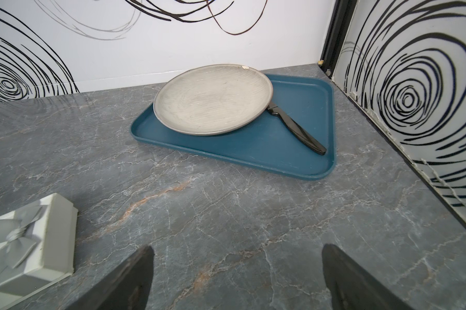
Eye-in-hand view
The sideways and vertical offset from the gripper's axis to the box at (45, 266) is 16 centimeters left and 6 centimeters down.
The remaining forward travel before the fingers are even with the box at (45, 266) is 3 centimeters.
